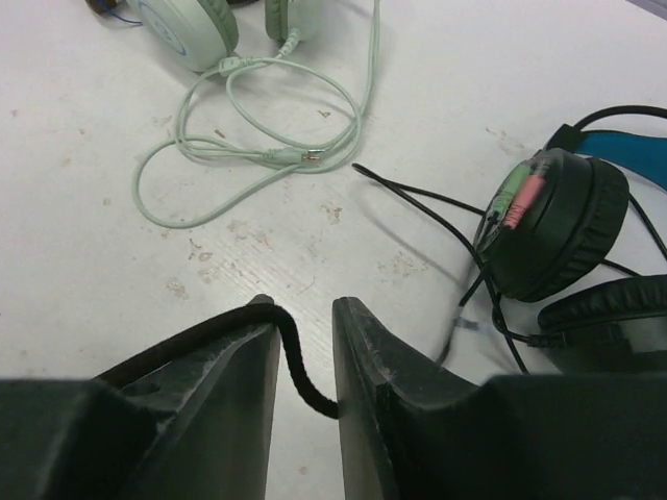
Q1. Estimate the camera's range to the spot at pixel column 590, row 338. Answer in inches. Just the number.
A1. 10.0

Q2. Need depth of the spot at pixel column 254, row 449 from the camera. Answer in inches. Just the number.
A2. 4.1

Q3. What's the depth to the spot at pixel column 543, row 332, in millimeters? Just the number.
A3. 284

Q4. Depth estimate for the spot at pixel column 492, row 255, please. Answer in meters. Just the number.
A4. 0.287

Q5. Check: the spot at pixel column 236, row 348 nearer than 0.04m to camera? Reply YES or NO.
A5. NO.

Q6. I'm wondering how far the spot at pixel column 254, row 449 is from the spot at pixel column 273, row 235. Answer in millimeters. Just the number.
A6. 261

